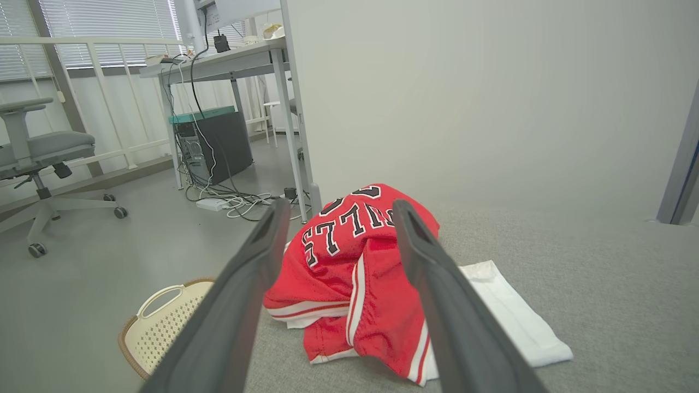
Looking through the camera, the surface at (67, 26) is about 1819 millimeters away.
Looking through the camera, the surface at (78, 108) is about 1956 millimeters away.
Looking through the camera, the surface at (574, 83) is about 571 millimeters away.
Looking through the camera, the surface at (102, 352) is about 714 millimeters away.
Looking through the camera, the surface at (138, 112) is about 2338 millimeters away.
